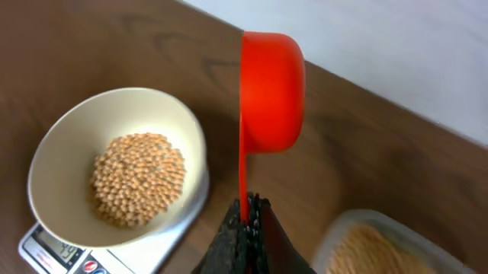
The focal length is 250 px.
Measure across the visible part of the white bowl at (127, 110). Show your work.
Actual size ≈ 16.6 cm
Opposite edges: (30, 201), (202, 133)
Size in the image = √((202 − 30)² + (201 − 133)²) = 185 px
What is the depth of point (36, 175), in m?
0.24
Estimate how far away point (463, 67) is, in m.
0.30
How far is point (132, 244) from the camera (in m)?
0.28
